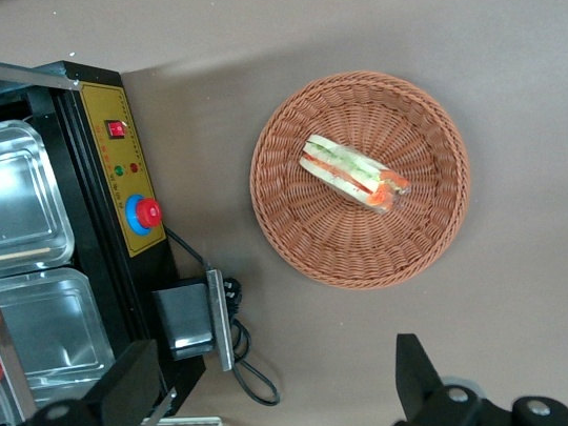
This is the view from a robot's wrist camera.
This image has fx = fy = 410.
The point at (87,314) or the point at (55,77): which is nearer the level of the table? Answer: point at (87,314)
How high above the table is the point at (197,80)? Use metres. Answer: 0.000
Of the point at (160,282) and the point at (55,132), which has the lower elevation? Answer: point at (160,282)
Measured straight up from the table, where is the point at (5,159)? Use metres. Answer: 0.126
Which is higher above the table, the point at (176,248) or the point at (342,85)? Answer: point at (342,85)
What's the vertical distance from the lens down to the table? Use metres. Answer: 0.595
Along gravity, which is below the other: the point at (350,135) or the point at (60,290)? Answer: point at (350,135)
